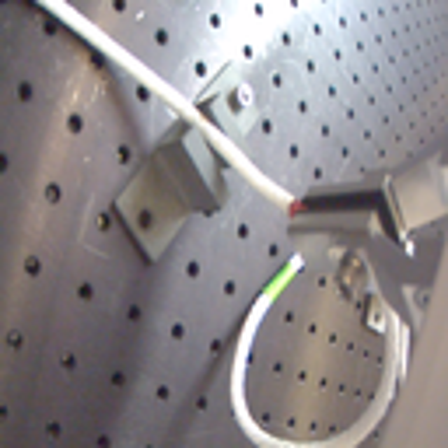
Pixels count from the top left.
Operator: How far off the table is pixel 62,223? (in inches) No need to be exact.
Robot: 0 in.
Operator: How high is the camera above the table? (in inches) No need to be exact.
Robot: 6 in.
